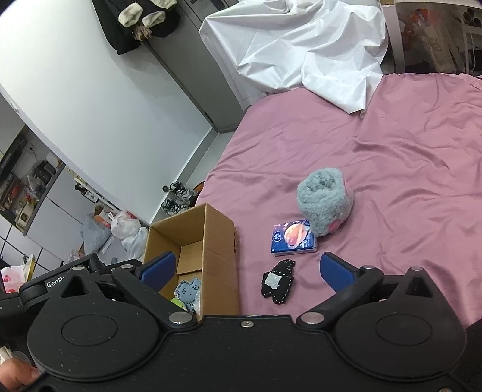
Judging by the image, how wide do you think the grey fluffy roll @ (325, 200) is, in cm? I'd say 6.9 cm.
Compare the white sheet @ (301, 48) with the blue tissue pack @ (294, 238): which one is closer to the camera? Looks like the blue tissue pack.
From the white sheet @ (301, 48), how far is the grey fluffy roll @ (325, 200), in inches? Roughly 23.8 in in a straight line.
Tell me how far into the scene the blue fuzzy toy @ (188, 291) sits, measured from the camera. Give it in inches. About 14.0 in.
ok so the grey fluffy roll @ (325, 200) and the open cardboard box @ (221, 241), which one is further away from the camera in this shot The open cardboard box, by depth.
